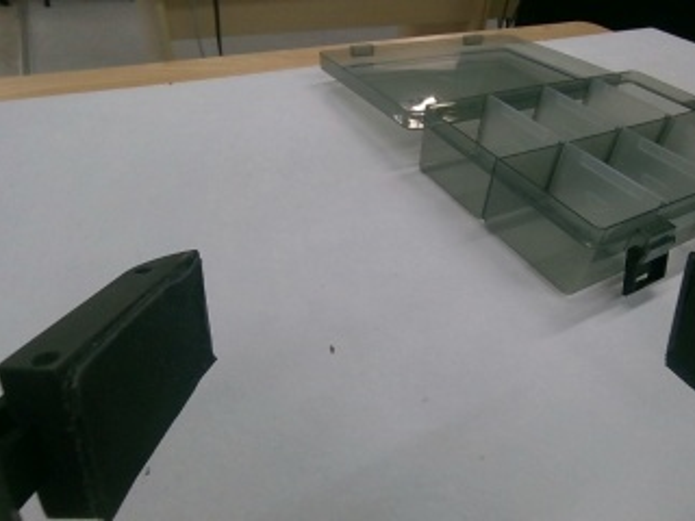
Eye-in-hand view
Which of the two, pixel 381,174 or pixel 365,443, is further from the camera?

Looks like pixel 381,174.

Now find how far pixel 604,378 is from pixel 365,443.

My estimate is 10.1 centimeters.

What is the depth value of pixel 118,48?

Depth: 224.5 centimeters.

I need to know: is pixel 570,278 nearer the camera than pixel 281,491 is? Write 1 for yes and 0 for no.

0

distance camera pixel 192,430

16.4 centimeters from the camera.

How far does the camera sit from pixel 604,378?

Estimated at 18.1 centimeters.

